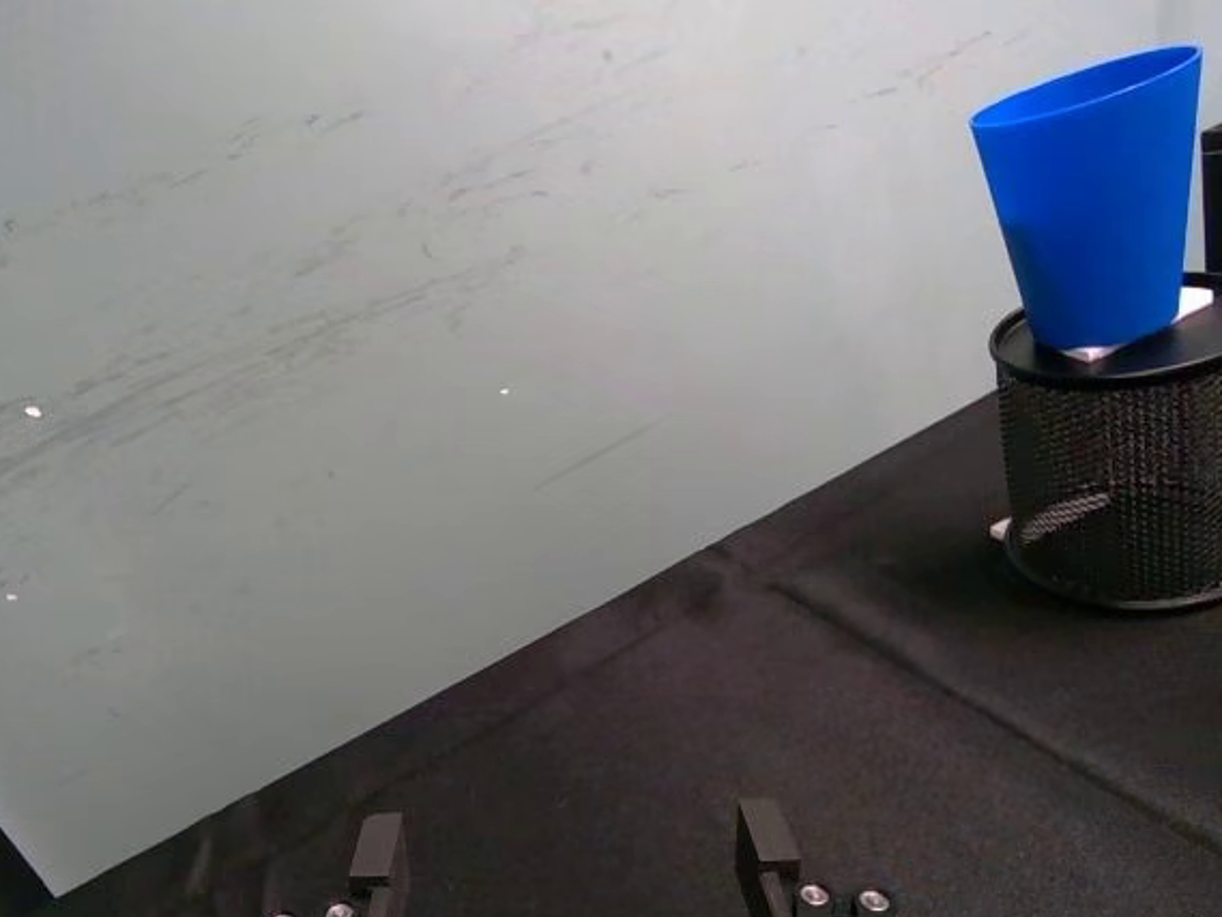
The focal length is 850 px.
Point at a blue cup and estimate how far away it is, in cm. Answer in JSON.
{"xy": [1085, 151], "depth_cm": 25.1}
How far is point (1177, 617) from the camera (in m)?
0.299
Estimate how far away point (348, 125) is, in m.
0.609
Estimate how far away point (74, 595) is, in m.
0.640
